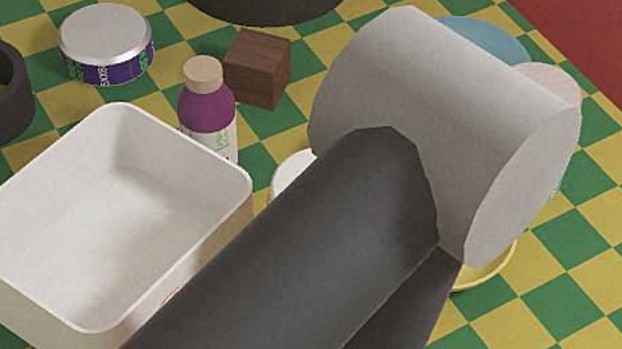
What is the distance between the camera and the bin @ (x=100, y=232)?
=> 88.5cm.
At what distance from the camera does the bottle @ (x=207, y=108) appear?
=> 84.9cm.
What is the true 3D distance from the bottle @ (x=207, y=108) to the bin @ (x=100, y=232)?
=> 14.0cm.
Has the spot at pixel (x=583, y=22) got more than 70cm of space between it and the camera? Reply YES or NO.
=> YES.
